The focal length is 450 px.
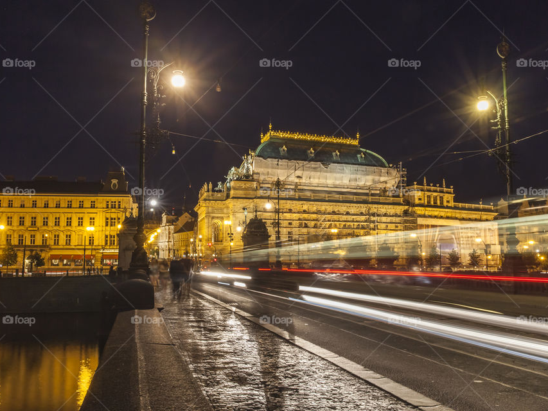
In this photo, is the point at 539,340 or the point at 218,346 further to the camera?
the point at 539,340

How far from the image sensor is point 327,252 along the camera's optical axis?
4865 cm

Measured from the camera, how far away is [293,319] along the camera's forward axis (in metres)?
12.8

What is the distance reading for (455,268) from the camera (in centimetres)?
5346

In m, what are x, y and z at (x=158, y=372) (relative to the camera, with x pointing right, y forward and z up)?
(-1.27, 4.92, -1.84)

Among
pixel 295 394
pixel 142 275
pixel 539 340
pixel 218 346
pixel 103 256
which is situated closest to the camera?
pixel 295 394

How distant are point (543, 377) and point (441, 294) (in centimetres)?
1390

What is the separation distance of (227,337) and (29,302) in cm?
2934

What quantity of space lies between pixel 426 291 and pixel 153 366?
18.4m

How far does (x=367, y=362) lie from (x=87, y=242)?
67075 mm

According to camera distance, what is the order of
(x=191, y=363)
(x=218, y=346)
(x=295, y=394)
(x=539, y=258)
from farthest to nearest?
(x=539, y=258) > (x=218, y=346) > (x=191, y=363) > (x=295, y=394)

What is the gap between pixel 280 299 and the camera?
1932cm

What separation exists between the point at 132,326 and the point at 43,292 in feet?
96.8

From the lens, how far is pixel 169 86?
18452mm

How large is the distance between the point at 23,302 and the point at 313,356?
3161cm

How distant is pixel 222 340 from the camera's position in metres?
8.87

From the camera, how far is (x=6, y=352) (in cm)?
1864

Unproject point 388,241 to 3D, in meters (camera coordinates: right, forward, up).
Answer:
(14.62, 58.08, -4.57)

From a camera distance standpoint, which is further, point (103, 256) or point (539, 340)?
point (103, 256)

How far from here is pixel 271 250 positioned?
136ft

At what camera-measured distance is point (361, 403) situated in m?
4.97

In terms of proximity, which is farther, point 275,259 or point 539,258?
point 275,259

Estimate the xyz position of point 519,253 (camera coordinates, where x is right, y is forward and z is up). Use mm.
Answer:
(9610, 17904, -1879)
